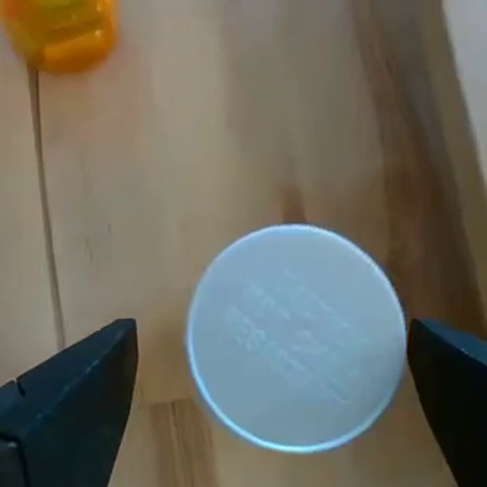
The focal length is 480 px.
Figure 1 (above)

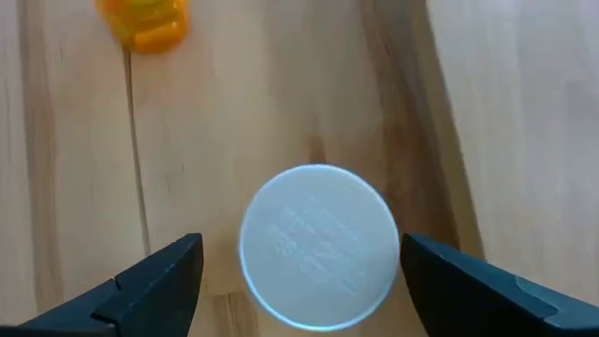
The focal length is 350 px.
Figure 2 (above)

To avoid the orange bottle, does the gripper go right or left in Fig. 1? right
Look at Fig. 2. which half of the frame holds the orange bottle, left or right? left
